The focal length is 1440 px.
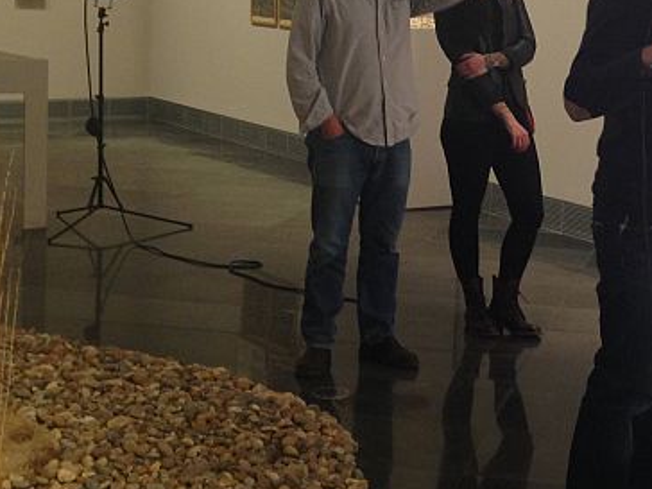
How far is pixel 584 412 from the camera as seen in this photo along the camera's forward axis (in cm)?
405

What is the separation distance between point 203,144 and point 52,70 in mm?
2217

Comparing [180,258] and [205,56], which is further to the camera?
[205,56]

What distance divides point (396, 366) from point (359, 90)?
123 centimetres

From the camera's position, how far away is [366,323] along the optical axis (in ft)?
20.8

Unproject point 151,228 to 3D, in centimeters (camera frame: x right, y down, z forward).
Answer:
(-111, -11, 946)

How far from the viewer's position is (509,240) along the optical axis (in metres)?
6.78

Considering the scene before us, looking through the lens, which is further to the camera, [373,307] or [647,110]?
[373,307]

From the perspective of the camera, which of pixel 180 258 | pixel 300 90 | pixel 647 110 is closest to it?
pixel 647 110

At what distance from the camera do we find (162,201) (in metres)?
10.5

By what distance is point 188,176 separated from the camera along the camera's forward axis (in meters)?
11.7

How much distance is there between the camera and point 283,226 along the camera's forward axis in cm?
961

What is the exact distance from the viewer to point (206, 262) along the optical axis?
843 centimetres

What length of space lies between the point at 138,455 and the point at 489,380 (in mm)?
1712

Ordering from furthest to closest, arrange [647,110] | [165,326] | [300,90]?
1. [165,326]
2. [300,90]
3. [647,110]

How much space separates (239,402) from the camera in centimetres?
562

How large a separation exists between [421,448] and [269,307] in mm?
2270

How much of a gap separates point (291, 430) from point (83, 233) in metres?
4.19

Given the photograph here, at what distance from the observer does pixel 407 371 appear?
20.3 ft

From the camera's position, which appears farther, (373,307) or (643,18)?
(373,307)

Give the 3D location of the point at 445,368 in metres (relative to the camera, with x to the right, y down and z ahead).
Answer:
(0.52, 0.53, 6.27)

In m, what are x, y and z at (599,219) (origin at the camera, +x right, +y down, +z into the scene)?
(0.77, -0.07, 4.04)

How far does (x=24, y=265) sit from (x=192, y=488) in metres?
3.72
